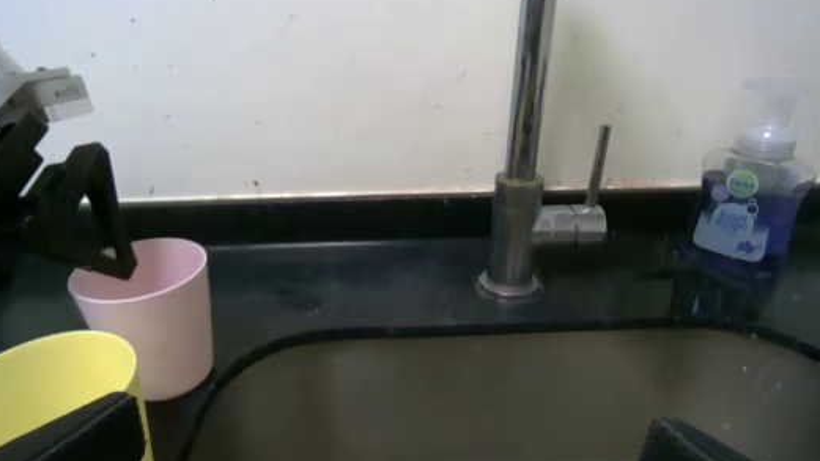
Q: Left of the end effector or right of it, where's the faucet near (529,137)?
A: right
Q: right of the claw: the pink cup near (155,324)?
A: no
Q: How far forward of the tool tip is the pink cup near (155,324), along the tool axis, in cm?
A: ~16.5 cm
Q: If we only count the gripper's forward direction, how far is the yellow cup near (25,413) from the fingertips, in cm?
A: ~10.5 cm
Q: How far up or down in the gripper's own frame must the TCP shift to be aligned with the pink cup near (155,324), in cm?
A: down: 9.8 cm
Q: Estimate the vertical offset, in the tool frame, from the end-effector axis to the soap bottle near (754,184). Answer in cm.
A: down: 6.7 cm
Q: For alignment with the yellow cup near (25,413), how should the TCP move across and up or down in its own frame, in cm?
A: left: 17.6 cm / down: 10.6 cm
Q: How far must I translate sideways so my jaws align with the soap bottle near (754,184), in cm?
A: right: 27.9 cm
